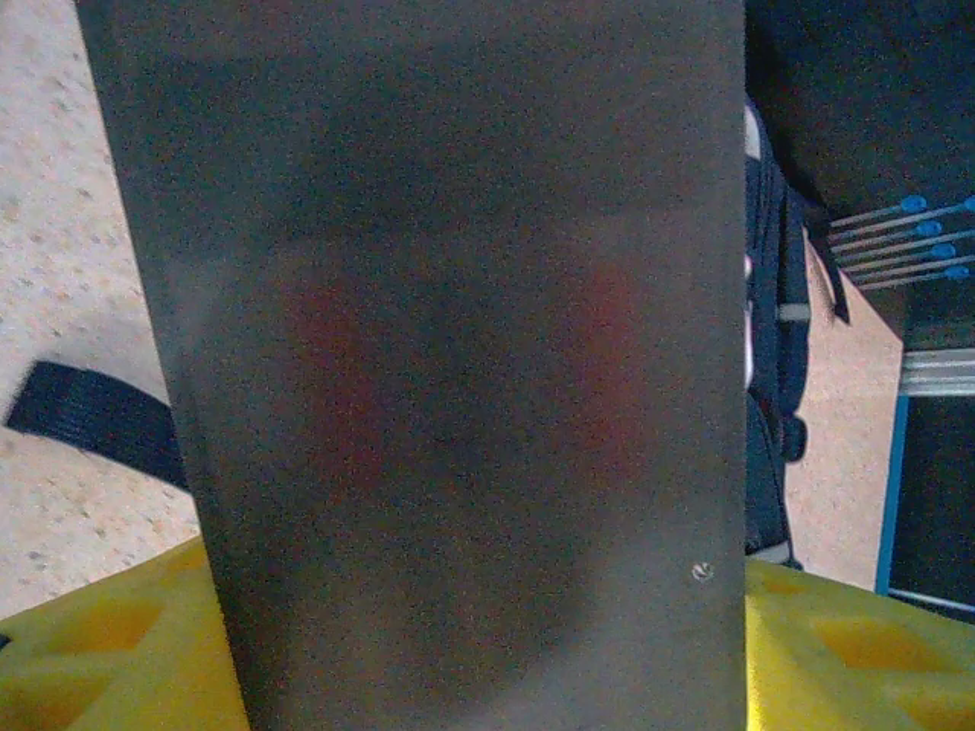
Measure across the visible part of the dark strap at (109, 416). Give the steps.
True size: about 2.5 cm
Edge pixels: (97, 452), (121, 383)
Apparent size = sqrt((121 - 97)^2 + (452 - 383)^2) = 73 px
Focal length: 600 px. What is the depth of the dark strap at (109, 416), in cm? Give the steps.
Distance from the camera = focal length * true size / apparent size = 600 * 2.5 / 73 = 20.5 cm
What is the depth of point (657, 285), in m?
0.06
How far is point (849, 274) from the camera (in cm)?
59.8
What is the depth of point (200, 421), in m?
0.06
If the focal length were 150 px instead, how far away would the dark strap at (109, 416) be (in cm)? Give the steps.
Distance from the camera = focal length * true size / apparent size = 150 * 2.5 / 73 = 5.1 cm
